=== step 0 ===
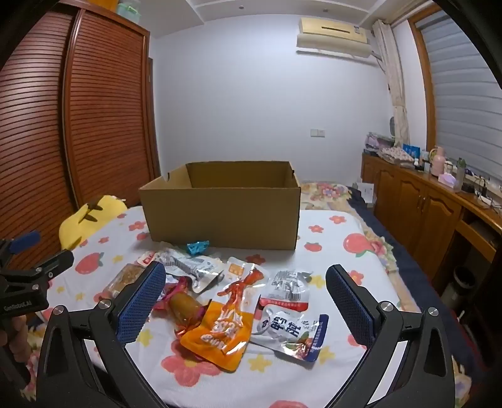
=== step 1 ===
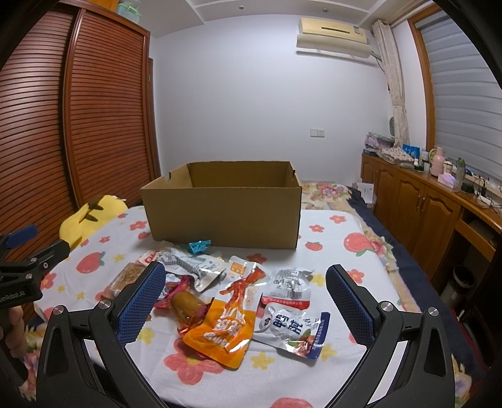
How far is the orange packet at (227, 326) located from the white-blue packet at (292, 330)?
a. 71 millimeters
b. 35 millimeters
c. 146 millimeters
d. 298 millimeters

a

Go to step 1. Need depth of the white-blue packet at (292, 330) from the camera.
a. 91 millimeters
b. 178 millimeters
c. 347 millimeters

b

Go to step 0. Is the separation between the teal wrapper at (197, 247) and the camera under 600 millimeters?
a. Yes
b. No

a

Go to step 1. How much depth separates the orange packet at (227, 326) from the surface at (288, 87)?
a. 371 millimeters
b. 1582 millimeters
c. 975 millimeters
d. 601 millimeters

b

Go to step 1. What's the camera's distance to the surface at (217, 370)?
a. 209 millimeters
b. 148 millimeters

b

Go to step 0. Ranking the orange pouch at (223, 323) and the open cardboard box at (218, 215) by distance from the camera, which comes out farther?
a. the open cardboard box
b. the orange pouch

a

